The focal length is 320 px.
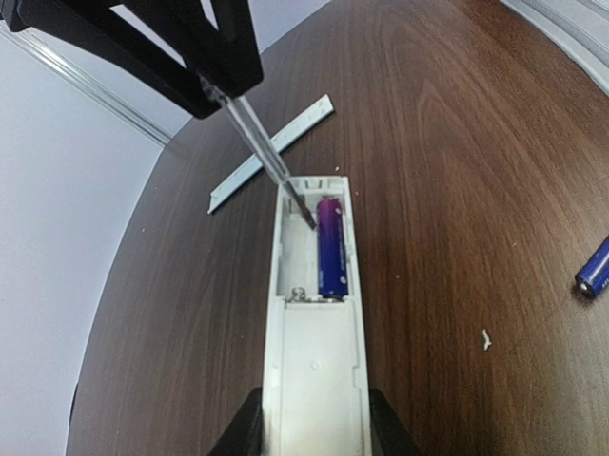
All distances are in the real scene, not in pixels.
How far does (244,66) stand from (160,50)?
0.089 ft

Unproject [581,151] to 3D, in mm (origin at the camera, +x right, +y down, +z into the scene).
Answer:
(107, -34, 94)

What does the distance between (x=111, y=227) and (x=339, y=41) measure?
0.58 meters

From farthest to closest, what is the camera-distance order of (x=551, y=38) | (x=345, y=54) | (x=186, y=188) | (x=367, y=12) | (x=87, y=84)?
(x=87, y=84) → (x=186, y=188) → (x=367, y=12) → (x=345, y=54) → (x=551, y=38)

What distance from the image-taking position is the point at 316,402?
77 millimetres

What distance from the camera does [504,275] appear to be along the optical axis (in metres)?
0.10

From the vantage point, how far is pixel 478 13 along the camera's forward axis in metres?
0.17

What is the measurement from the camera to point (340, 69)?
0.27 meters

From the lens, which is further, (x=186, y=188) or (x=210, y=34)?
(x=186, y=188)

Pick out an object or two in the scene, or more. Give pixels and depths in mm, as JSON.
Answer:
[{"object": "remote control", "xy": [316, 381], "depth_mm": 81}, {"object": "table", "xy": [457, 142], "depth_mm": 140}, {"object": "screwdriver", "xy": [252, 142], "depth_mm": 100}, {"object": "cover strip", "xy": [304, 123], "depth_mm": 248}]

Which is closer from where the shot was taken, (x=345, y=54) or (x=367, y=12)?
(x=345, y=54)

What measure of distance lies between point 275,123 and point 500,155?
0.741ft

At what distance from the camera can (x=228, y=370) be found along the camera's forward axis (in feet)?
0.57

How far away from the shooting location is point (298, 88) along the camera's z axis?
308 mm

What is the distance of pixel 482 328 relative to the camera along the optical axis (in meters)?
0.10

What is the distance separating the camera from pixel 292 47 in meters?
0.41

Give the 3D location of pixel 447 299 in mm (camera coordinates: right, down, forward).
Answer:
(50, 23, 111)

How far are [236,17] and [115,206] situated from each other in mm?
679
